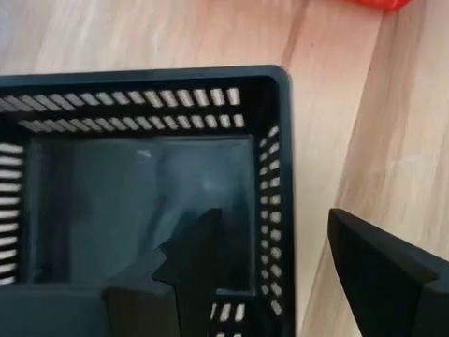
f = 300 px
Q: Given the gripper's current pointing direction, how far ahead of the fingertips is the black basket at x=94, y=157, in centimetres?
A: 6.5cm
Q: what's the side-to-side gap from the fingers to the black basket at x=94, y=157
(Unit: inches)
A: Left: 3.8in
